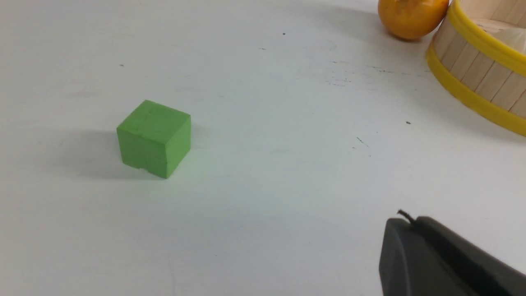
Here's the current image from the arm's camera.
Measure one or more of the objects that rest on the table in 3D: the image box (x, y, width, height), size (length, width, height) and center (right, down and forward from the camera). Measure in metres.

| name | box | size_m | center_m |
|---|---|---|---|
| green cube | [117, 100, 74, 78] | [0.037, 0.034, 0.036] | [-0.074, -0.004, 0.263] |

